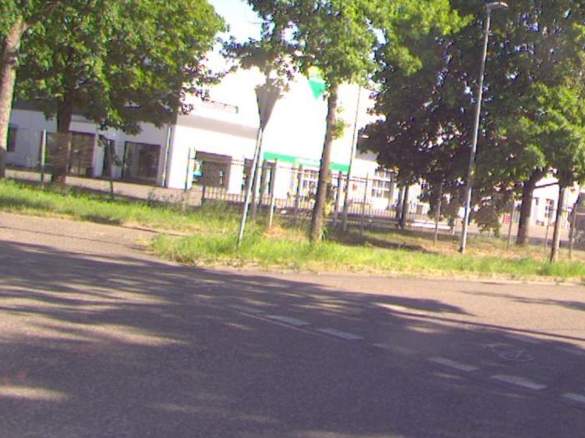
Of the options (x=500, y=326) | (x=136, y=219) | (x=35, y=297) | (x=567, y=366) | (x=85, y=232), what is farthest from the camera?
(x=136, y=219)

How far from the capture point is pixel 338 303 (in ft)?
36.8

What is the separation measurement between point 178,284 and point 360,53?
20.9 ft

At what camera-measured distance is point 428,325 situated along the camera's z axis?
33.2ft

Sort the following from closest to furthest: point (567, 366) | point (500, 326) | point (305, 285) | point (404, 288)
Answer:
point (567, 366), point (500, 326), point (305, 285), point (404, 288)

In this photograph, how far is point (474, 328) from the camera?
33.6ft

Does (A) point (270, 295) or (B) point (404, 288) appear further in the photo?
(B) point (404, 288)

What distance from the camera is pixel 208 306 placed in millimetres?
9767

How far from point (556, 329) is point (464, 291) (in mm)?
3958

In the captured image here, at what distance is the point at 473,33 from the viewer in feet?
84.0

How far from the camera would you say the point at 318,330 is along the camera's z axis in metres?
8.82

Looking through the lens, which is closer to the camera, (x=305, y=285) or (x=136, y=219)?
(x=305, y=285)

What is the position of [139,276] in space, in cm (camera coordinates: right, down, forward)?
(-205, 77, 1226)

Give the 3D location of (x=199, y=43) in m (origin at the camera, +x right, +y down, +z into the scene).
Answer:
(-3.09, -5.95, 30.34)

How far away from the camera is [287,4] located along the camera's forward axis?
52.6ft

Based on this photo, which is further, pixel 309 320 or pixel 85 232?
pixel 85 232

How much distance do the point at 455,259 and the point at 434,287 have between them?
5609 millimetres

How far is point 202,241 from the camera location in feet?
54.2

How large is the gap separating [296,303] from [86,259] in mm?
4414

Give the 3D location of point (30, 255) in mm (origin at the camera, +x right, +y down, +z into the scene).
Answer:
(-3841, 523, 13684)

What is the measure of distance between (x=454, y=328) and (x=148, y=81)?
18.0 meters

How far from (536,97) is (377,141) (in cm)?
723

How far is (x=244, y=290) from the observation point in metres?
11.7
